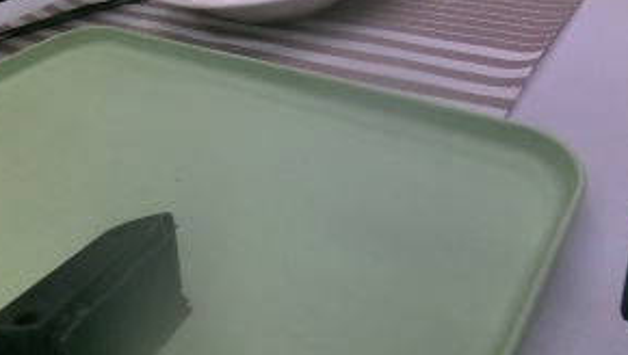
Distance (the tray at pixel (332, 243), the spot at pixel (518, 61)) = 16.6 centimeters
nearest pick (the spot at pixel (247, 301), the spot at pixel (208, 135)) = the spot at pixel (247, 301)
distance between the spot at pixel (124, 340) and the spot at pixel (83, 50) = 35.0 centimeters
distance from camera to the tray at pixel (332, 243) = 18.3 centimeters
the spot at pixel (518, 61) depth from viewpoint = 26.4 centimeters
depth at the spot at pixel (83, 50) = 36.9 centimeters
